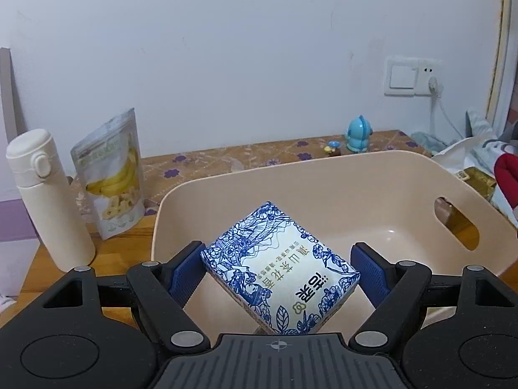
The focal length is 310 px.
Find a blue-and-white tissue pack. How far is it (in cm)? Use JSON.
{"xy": [281, 270], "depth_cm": 13.0}
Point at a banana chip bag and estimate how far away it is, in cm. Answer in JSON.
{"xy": [116, 172], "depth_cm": 37.7}
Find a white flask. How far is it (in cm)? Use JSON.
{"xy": [49, 200], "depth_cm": 27.8}
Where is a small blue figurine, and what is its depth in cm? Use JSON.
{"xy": [359, 133], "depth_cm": 59.0}
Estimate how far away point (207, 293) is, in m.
0.32
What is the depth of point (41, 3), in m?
0.39
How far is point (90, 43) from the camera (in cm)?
46.2
